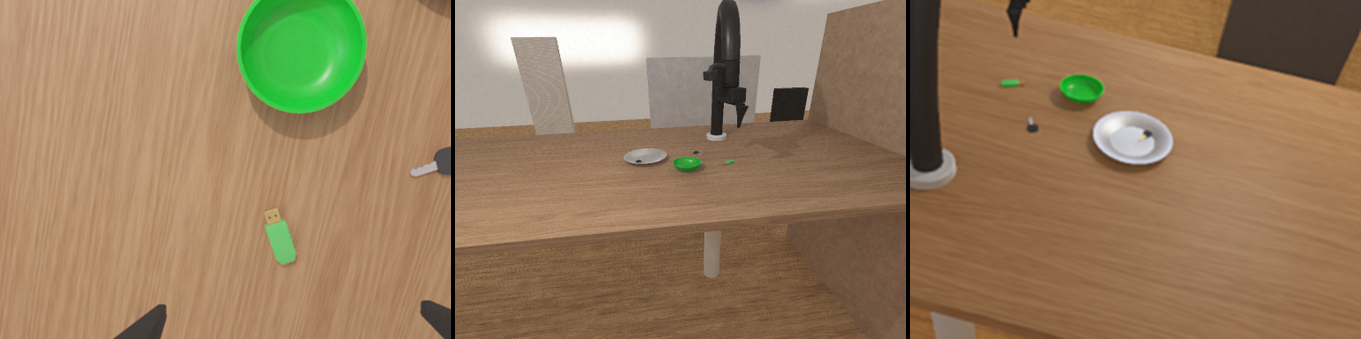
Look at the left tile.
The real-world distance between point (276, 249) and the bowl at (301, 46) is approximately 16.5 centimetres.
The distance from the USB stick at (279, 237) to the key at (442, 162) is 14.6 centimetres.
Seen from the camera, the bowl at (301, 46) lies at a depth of 26.3 centimetres.
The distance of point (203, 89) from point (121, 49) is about 7.3 centimetres.
